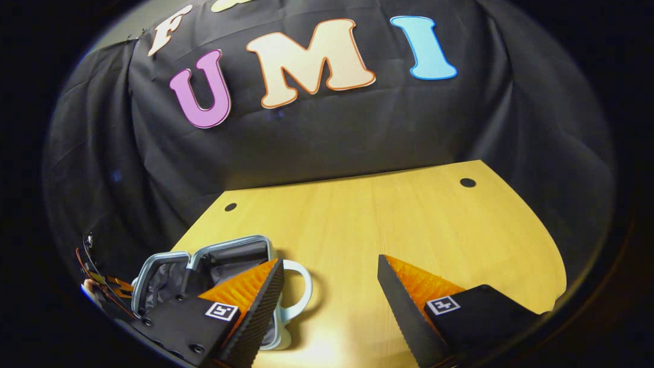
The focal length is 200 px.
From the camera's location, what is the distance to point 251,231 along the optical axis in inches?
21.42

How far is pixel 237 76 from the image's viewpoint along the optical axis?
0.496 metres

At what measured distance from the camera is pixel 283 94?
53.7cm

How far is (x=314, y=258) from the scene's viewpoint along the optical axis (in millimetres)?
419

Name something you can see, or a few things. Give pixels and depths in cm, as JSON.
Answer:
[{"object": "small suitcase", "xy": [208, 264], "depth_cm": 38.8}, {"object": "wooden table", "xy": [400, 228], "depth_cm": 44.5}]

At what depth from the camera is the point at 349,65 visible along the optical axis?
0.479 m

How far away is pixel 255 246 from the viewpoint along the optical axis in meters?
0.408

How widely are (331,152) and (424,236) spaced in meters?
0.424

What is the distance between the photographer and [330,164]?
67.5 centimetres

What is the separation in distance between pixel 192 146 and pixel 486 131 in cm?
121.7

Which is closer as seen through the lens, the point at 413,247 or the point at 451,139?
the point at 413,247

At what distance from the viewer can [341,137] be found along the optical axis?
2.018ft

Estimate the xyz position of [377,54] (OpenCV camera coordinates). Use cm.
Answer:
(15.8, -45.9, 44.9)

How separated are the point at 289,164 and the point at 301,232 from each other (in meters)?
0.298

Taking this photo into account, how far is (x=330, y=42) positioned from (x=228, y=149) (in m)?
0.569

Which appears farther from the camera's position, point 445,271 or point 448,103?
point 448,103

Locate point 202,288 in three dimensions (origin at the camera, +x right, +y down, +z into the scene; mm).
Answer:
(-292, 280, 309)

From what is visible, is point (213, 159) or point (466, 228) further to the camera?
point (213, 159)
